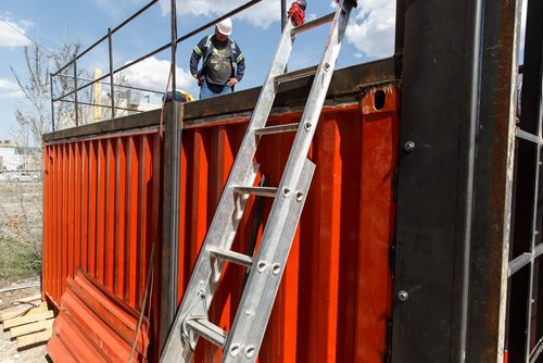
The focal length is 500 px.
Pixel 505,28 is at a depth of 2.79 m.
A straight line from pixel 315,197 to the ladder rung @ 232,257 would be 0.69 m long.
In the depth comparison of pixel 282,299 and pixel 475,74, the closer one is pixel 475,74.
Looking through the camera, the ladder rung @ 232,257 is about 3.30 m away.
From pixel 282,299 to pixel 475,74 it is 1.94 m.
